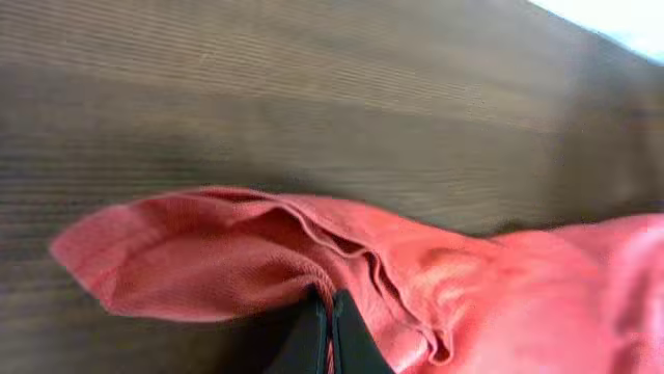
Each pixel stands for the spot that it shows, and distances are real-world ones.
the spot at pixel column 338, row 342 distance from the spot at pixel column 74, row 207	0.107 m
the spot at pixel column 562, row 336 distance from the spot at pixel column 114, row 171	0.269 m
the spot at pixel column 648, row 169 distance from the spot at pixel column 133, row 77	0.561 m
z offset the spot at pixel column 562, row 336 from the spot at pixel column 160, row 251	0.096 m
